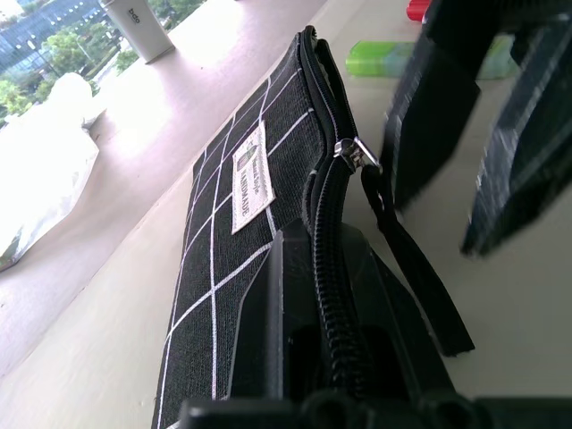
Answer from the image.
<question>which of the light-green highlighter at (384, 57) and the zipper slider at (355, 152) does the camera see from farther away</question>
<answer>I think the light-green highlighter.</answer>
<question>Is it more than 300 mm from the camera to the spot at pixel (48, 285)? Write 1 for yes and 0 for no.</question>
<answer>0</answer>
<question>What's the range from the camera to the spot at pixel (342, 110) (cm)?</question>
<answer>Around 11.5 cm.</answer>
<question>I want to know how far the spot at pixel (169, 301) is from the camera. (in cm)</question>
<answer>It's roughly 15.9 cm from the lens.</answer>
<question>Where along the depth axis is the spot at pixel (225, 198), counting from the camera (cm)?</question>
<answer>The spot at pixel (225, 198) sits about 15.0 cm away.</answer>
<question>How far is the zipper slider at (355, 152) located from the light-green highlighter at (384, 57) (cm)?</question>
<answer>About 14.3 cm.</answer>
